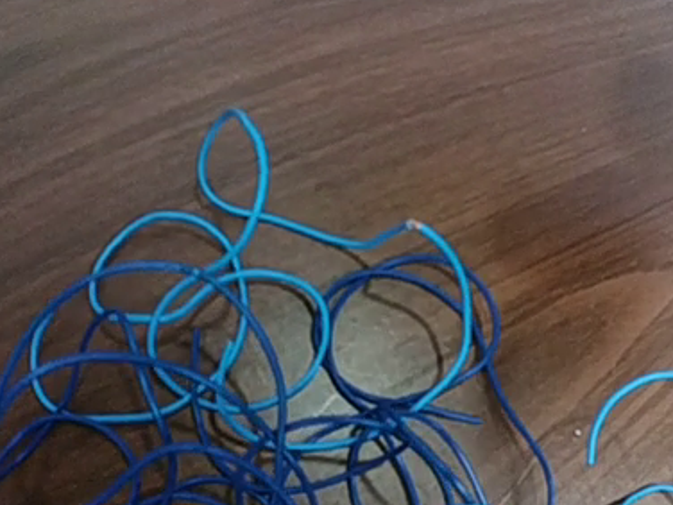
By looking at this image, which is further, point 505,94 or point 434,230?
point 505,94

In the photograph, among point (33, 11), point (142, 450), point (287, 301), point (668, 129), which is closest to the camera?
point (142, 450)

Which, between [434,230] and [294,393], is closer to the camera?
[294,393]

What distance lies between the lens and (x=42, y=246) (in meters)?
0.182

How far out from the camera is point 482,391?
18.3 cm

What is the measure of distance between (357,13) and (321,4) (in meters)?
0.015

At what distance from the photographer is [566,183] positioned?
0.220 meters

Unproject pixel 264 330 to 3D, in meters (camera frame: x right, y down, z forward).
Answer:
(-0.022, 0.023, 0.182)

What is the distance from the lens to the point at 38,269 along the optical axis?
179 mm

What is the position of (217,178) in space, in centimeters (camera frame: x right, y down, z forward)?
(-4.0, -2.5, 19.9)

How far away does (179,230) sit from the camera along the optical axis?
19.1 centimetres

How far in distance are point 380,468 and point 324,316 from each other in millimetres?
48

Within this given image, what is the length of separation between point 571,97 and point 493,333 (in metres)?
0.119

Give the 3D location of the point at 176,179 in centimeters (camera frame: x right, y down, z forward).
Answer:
(-5.4, -2.4, 19.7)

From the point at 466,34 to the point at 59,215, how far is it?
0.174 meters

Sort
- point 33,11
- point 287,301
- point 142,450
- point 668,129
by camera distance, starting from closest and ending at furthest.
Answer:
point 142,450 < point 287,301 < point 33,11 < point 668,129

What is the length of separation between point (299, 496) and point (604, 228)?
0.485 ft

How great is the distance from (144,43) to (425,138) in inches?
4.49

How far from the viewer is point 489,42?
0.796 feet

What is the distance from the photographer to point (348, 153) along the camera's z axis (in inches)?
8.27

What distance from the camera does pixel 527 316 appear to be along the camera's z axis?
195mm

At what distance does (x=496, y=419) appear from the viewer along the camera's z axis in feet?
0.591

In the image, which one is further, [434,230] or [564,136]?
[564,136]
